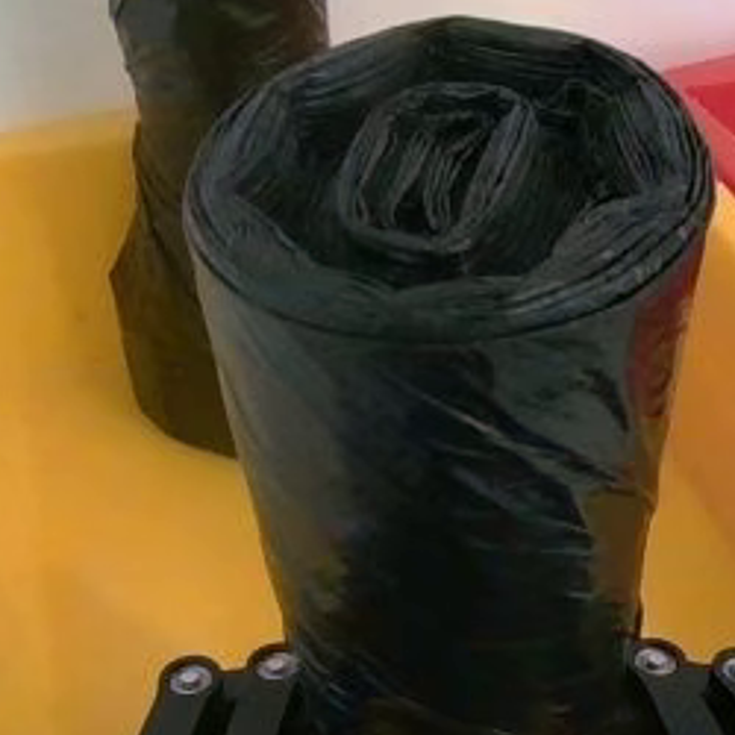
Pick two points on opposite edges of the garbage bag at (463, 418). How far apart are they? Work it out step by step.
True size: about 4.0 cm
Edge pixels: (232, 431), (669, 407)
Size in the image = sqrt((669 - 232)^2 + (431 - 407)^2) = 438 px
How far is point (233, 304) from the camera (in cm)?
9.4
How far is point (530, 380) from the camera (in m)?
0.091
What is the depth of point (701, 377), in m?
0.278
